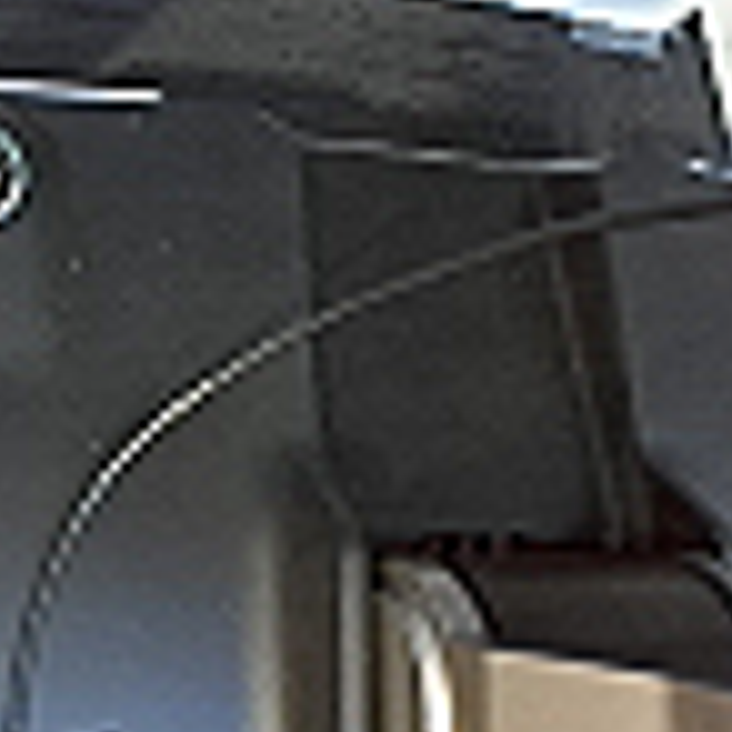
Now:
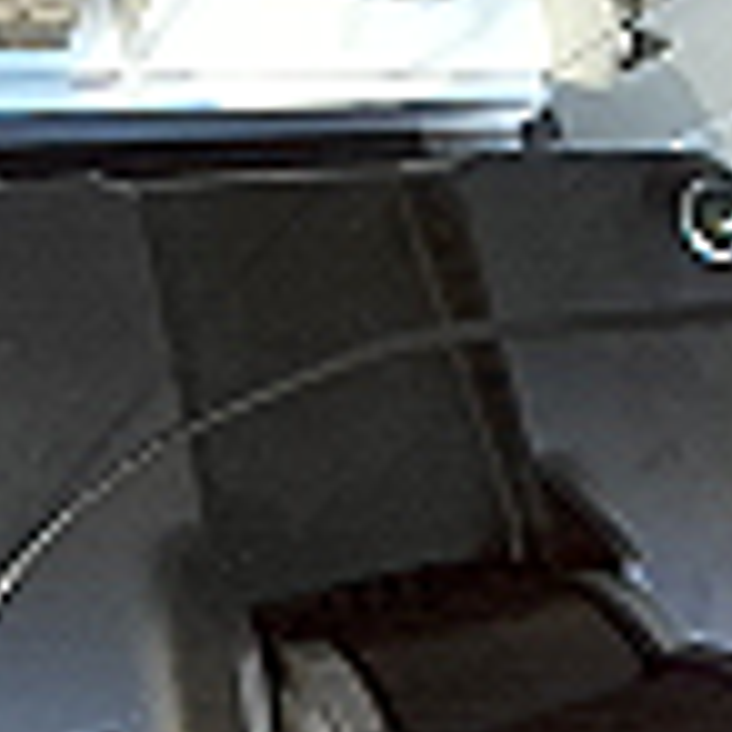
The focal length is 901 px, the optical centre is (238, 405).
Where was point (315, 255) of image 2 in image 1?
[450, 230]
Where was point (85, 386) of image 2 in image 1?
[229, 295]
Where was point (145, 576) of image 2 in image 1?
[259, 480]
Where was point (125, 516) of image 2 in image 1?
[248, 420]
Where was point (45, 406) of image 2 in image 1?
[190, 306]
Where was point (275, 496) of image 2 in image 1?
[385, 439]
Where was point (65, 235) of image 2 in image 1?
[230, 158]
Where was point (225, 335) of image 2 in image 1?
[357, 285]
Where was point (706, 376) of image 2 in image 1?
out of view
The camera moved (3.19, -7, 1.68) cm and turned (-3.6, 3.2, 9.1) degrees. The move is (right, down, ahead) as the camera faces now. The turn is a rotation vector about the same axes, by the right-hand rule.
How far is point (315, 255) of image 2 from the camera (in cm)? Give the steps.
Same point in image 1: (450, 230)
Lens distortion: small
Without the rotation = (450, 230) rotated by (3.6, -3.2, -9.1) degrees = (366, 145)
Parallax in y = 145 - 255 = -110 px
Pixels from centre = 145 - 405 = -260 px
Depth = (focal length * move down - pixels from centre * move ahead) / parallax = (901 * (-7) - (-260) * 1.68) / (-110) = (-6307 - (-436.8)) / (-110) = -5870.2 / (-110) = 53.4 cm
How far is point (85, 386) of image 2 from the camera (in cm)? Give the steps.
Same point in image 1: (229, 295)
Lens distortion: small
Without the rotation = (229, 295) rotated by (3.6, -3.2, -9.1) degrees = (156, 244)
Parallax in y = 244 - 386 = -142 px
Pixels from centre = 244 - 405 = -161 px
Depth = (focal length * move down - pixels from centre * move ahead) / parallax = (901 * (-7) - (-161) * 1.68) / (-142) = (-6307 - (-270.48)) / (-142) = -6036.52 / (-142) = 42.5 cm
